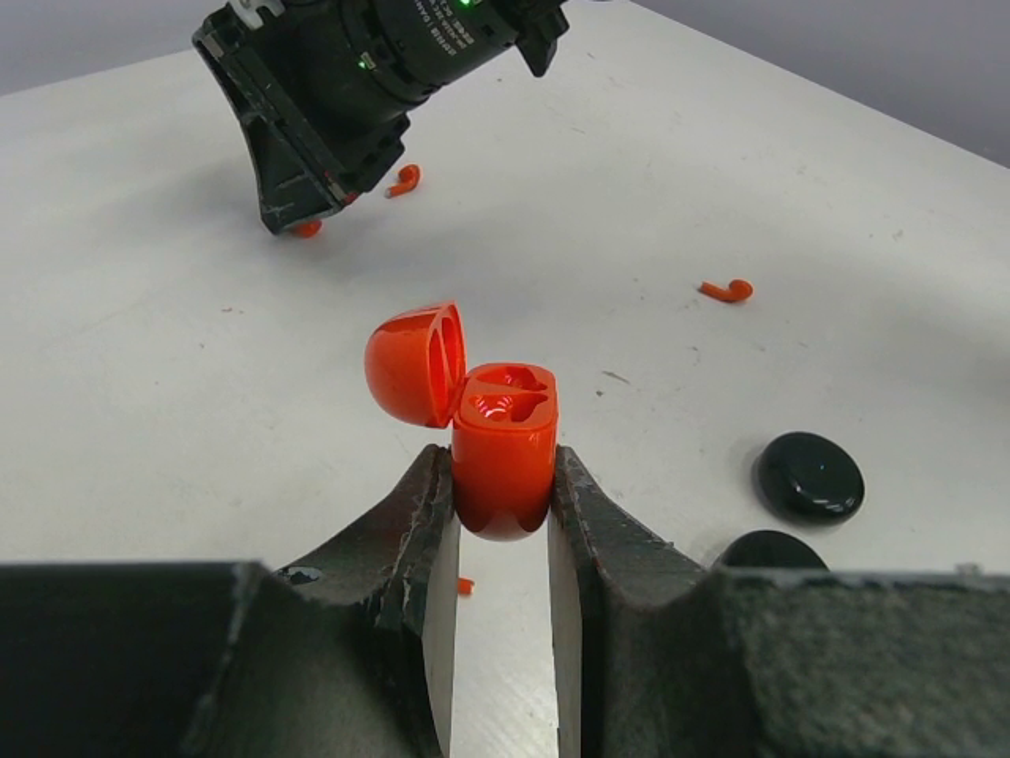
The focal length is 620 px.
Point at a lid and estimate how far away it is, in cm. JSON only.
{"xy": [415, 354], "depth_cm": 11.6}
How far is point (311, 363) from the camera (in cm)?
32.3
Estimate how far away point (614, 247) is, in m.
0.417
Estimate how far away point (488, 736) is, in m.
0.224
